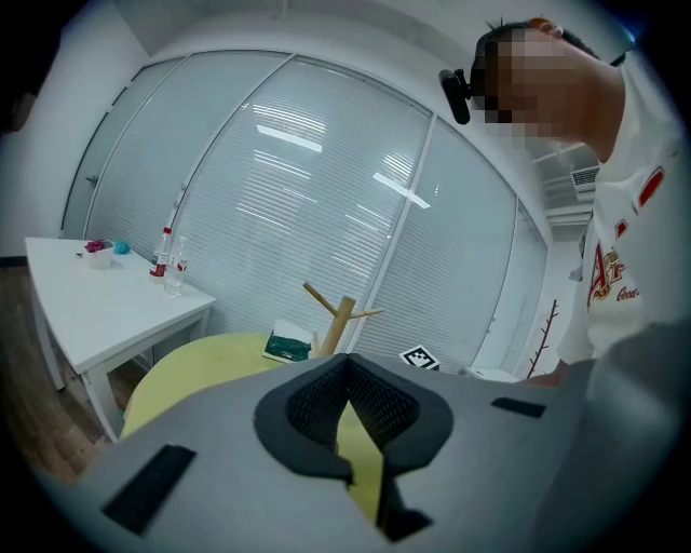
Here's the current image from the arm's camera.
### Does the spot at (387,329) sit beyond the 40 centimetres mark from the camera?
yes

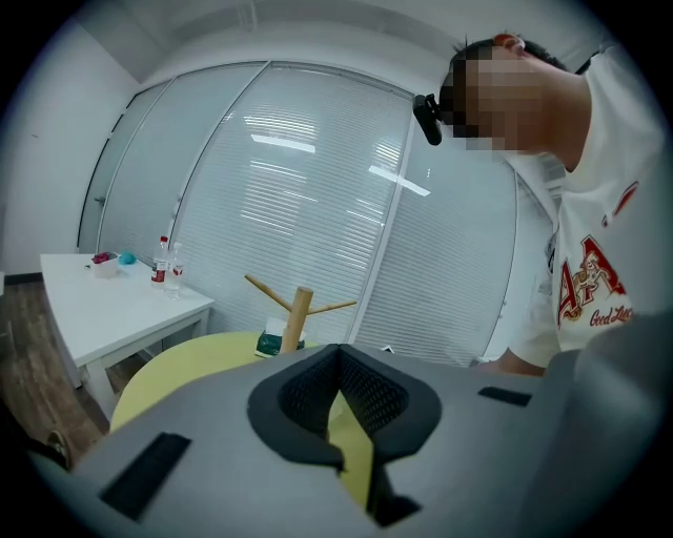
### Does the spot at (473,240) sit beyond the 50 centimetres mark from the camera?
yes

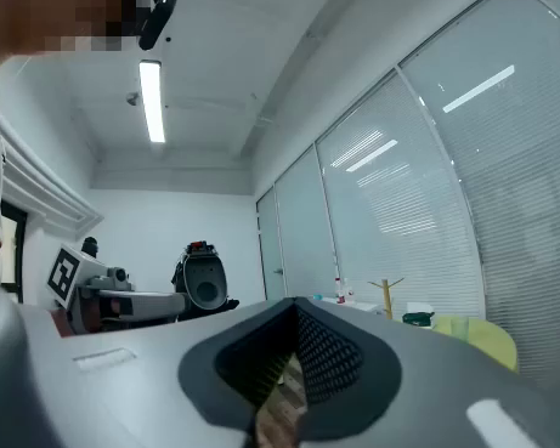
### Does the spot at (373,84) sit beyond the 51 centimetres mark from the camera?
yes

